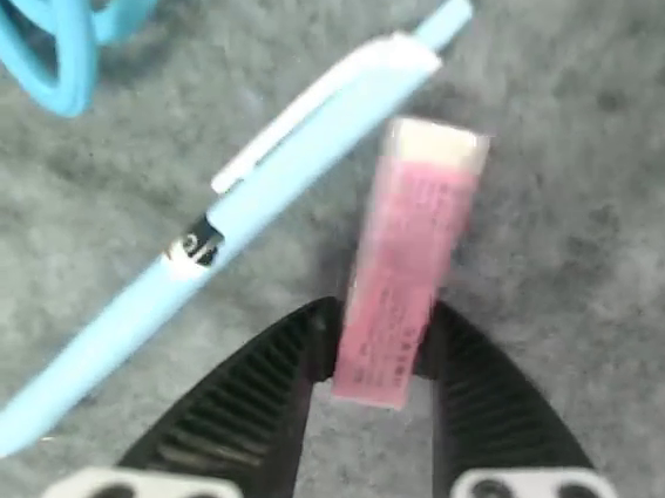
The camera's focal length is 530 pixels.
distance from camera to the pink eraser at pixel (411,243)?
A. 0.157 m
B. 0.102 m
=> B
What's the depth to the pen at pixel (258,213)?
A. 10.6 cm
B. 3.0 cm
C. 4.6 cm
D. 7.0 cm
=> A
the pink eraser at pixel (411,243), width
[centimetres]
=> 1.8 cm
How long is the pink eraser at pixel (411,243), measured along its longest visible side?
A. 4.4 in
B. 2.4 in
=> B
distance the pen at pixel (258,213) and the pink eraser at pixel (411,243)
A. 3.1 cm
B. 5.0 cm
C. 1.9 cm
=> A
